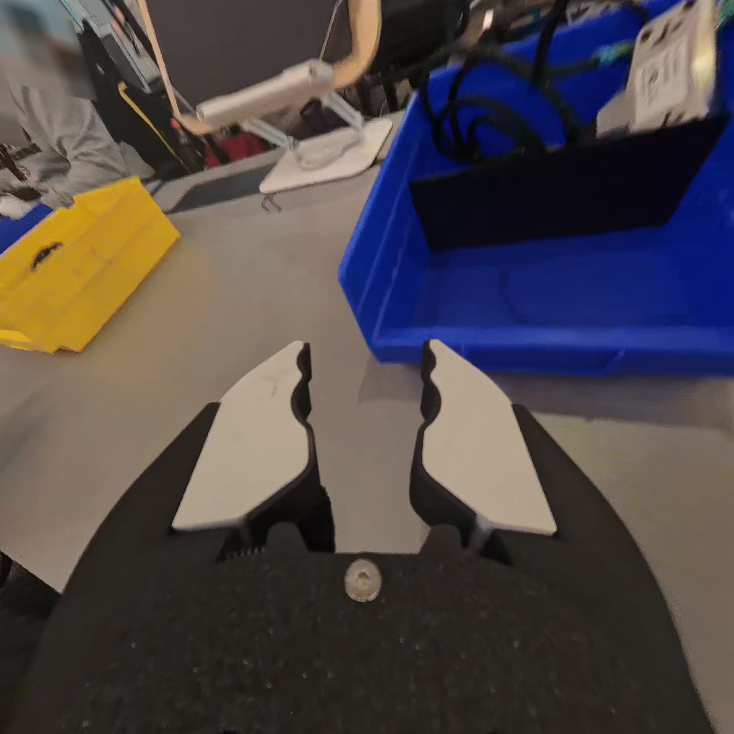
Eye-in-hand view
The distance between the lens and the point at (530, 113) is thirty centimetres.
The distance between the lens and the point at (426, 399) is ten centimetres.
The distance between the lens and the point at (303, 288) is thirty-six centimetres.
The distance between the lens and the point at (477, 512) is six centimetres.
The distance between the lens and the point at (649, 544) is fifteen centimetres.
The distance between the lens and the point at (2, 282) is fifty centimetres.
The camera is separated from the point at (636, 729) by four centimetres.
Between the point at (530, 113) and the point at (477, 512), the distance is thirty-nine centimetres.
